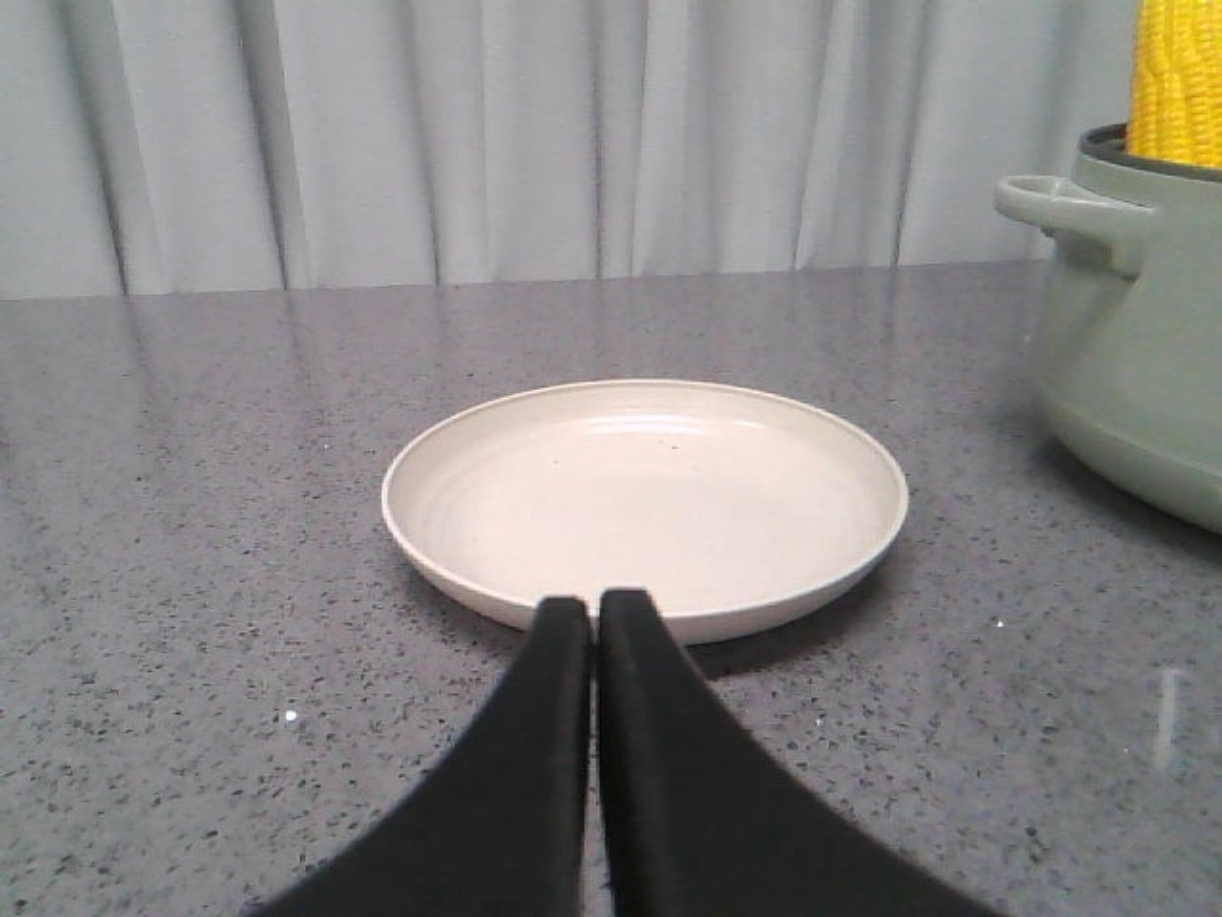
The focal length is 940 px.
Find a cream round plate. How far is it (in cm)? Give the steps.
Location: (745, 505)
Edges: (385, 482), (896, 532)
Size in the image = √((896 - 385)² + (532 - 482)²) = 513 px
True size ≈ 18.8 cm
Depth = focal length · true size / size in the image = 940 · 18.8 / 513 = 34.4 cm
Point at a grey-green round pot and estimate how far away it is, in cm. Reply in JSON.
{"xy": [1131, 314], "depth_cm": 34.3}
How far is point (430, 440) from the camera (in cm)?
40.0
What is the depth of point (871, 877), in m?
0.062
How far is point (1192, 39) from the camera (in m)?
0.363
